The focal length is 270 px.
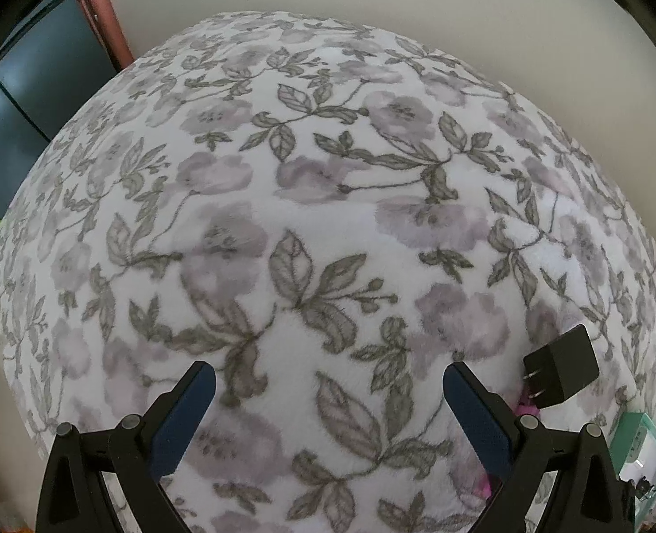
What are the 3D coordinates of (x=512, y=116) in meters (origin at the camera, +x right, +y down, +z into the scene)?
(0.199, -0.168, 0.212)

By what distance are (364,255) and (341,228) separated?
0.81 inches

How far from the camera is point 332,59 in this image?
239 millimetres

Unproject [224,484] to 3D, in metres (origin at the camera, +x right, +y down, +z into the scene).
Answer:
(-0.062, 0.127, 0.114)

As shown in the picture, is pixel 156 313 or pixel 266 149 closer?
pixel 156 313

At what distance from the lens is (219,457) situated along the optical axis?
0.12 metres

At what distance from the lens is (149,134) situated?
8.21 inches

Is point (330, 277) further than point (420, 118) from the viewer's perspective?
No

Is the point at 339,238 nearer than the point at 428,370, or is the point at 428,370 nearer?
the point at 428,370

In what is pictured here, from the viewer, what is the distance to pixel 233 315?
0.487ft

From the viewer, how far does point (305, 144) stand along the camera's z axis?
0.19 meters

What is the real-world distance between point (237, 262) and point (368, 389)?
0.347ft

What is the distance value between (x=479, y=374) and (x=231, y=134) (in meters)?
0.25

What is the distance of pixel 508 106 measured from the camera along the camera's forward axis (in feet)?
0.72

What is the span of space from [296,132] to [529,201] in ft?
0.64

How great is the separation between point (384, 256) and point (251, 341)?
0.09 m

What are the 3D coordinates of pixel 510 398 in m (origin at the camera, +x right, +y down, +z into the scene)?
(0.116, 0.081, 0.129)

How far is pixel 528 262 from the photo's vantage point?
0.515 feet

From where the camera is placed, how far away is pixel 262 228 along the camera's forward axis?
0.16 m

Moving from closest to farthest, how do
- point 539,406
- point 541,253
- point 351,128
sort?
point 539,406
point 541,253
point 351,128

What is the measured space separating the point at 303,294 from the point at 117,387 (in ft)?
0.48

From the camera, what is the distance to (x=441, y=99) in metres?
0.21

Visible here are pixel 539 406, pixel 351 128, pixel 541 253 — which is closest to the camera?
pixel 539 406
